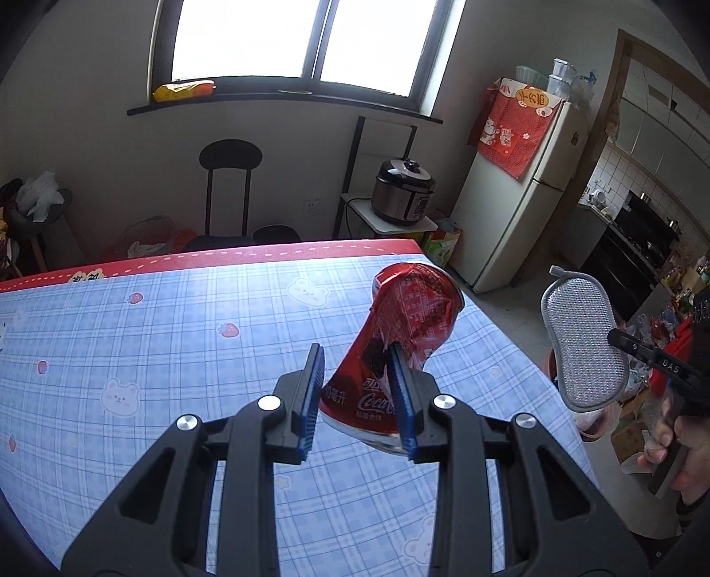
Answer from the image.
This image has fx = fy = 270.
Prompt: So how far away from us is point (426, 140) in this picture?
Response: 1.386 m

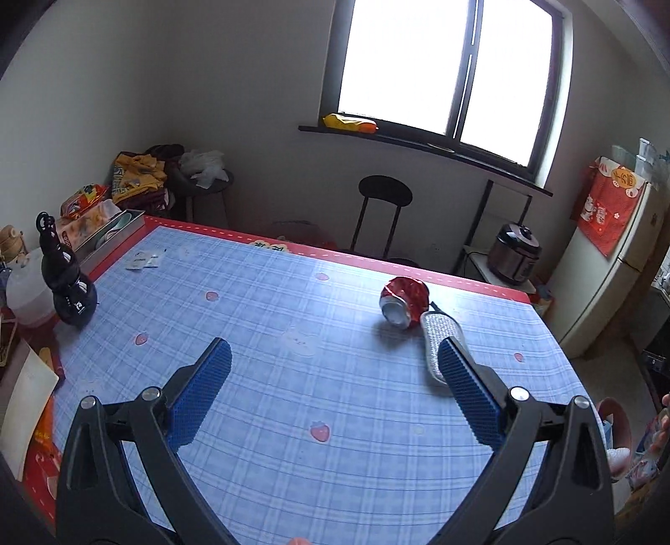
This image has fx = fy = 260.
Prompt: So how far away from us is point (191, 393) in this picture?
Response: 0.072 m

